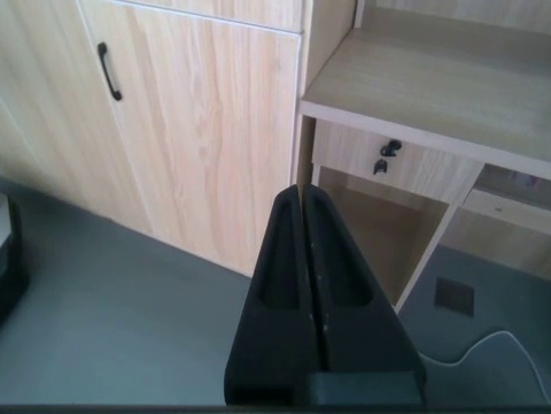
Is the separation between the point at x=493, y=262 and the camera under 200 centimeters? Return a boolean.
True
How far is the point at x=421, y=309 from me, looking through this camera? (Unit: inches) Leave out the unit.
45.2
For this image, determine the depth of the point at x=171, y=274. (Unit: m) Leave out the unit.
1.139
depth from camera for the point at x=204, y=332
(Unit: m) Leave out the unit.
1.032
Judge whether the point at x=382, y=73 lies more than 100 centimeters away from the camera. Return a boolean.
False
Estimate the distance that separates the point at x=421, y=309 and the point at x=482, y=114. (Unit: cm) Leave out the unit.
68.2
